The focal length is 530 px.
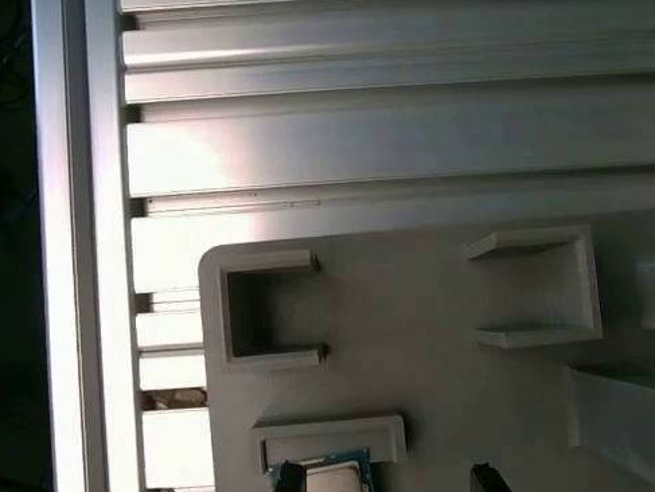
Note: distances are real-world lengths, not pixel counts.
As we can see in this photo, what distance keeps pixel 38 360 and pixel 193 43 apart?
3.315 ft

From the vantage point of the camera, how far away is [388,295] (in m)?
0.21

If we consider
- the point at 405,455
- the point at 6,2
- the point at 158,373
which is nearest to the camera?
the point at 405,455

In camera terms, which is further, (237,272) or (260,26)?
(260,26)

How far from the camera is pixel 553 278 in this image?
0.19m

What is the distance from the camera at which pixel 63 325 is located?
217 millimetres

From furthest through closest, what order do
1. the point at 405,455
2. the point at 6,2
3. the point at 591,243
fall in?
1. the point at 6,2
2. the point at 405,455
3. the point at 591,243

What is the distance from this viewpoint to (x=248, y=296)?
7.78 inches

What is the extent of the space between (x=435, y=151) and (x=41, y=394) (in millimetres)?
1068

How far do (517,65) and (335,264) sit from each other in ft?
0.38

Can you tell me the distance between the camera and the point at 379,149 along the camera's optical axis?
0.22m

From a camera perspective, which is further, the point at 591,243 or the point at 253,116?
the point at 253,116

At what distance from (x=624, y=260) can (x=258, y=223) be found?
0.15 meters

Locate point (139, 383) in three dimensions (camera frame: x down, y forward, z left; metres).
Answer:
(0.056, 0.216, 0.077)

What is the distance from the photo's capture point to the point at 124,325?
21.7 centimetres

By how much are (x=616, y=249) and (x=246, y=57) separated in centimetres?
17.1

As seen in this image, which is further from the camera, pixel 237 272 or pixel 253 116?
pixel 253 116

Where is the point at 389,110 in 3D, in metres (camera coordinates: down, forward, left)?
(-0.056, 0.224, -0.026)

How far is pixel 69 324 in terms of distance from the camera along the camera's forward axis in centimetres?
21.7

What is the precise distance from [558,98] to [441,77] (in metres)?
0.05

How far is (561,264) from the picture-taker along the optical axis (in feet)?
0.60

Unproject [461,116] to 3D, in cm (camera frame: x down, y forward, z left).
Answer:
(-5.4, 22.3, -5.6)

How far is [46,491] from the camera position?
1.02m
